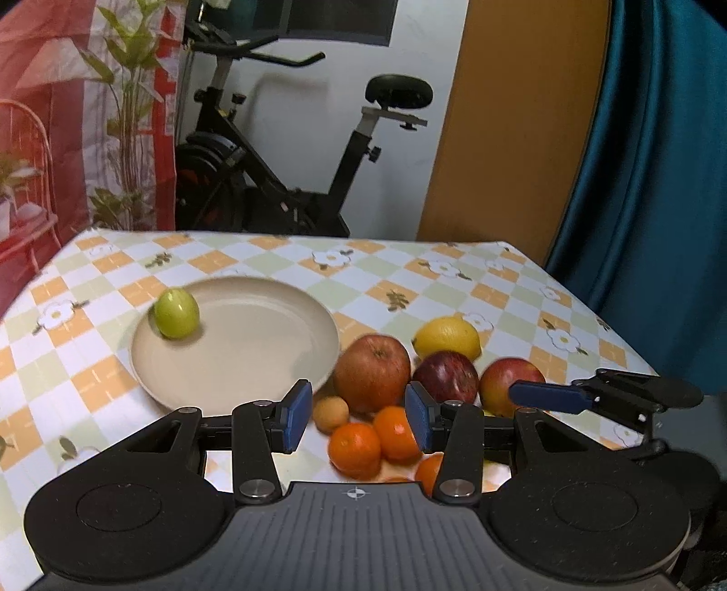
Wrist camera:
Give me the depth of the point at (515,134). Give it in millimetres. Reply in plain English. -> Relative to the camera, the point at (515,134) sits at a depth of 575 mm.
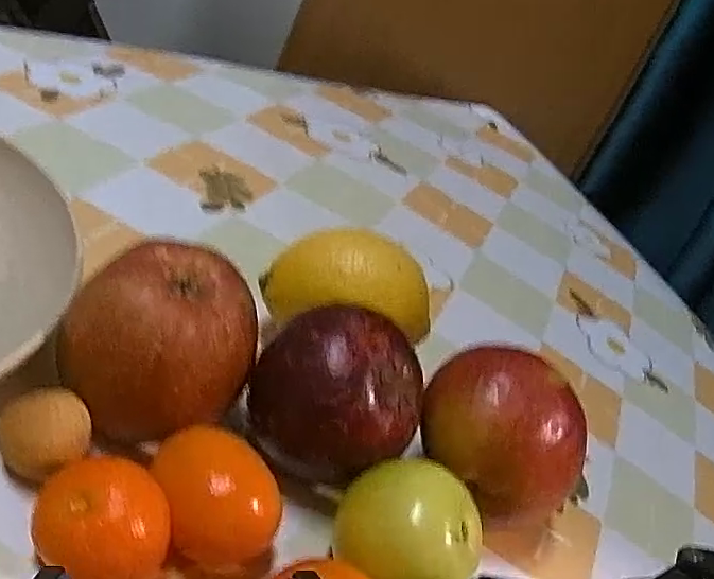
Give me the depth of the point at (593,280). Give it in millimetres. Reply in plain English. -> Relative to the camera, the point at (593,280) sits at a depth of 523 mm.
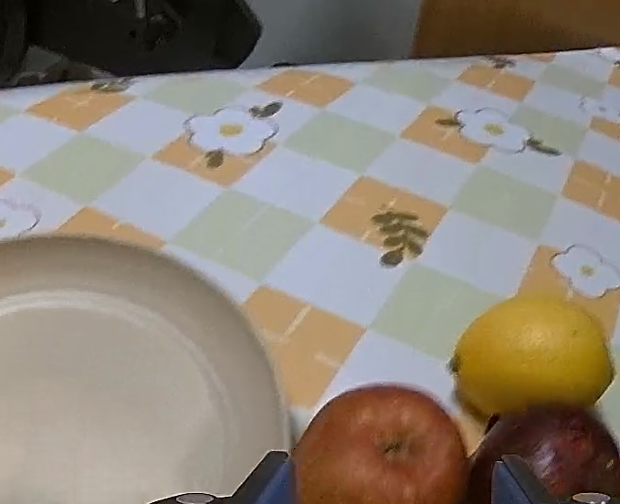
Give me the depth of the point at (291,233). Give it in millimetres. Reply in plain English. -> Relative to the camera, the point at (291,233) sits at a depth of 351 mm.
